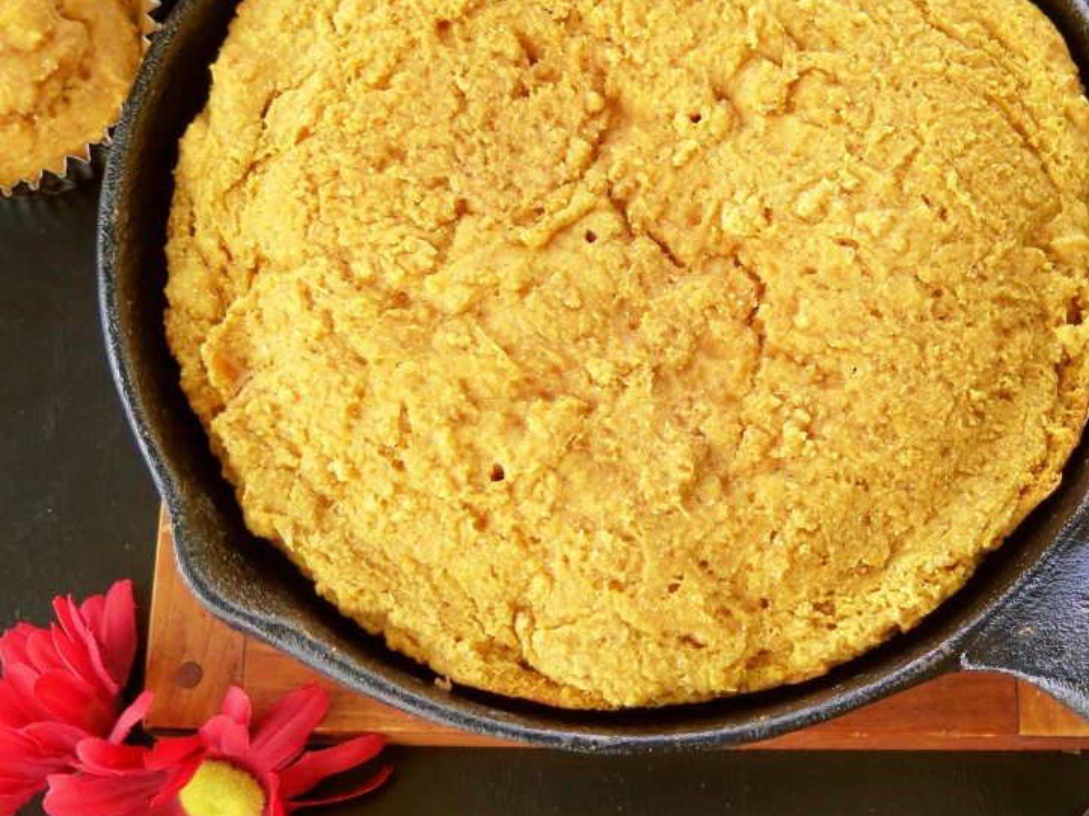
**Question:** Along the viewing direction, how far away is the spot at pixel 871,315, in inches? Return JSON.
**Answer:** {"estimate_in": 18.9}

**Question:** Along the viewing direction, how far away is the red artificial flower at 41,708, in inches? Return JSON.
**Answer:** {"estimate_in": 21.0}

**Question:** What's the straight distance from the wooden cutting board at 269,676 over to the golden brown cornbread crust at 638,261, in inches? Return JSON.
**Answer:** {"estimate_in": 6.0}

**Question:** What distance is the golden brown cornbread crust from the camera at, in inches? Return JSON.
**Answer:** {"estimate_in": 19.0}

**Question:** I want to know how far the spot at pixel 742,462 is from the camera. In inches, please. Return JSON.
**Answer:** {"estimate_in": 18.6}

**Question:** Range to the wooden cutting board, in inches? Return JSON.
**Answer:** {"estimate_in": 21.0}

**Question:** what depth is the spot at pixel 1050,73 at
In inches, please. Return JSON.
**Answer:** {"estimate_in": 19.9}

